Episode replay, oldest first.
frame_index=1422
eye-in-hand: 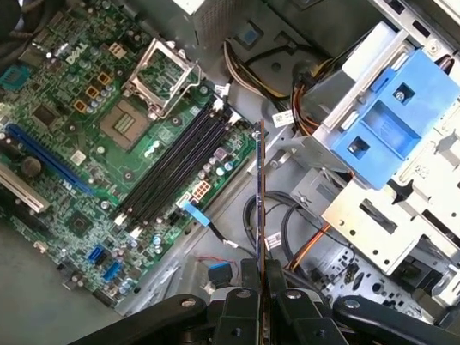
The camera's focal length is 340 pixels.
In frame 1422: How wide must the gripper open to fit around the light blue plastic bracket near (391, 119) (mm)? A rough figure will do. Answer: 42 millimetres
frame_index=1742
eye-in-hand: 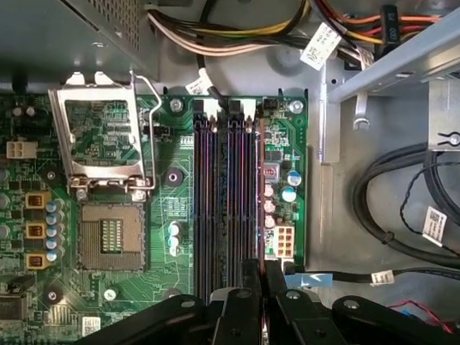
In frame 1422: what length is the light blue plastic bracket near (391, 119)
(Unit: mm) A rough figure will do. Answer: 83 millimetres
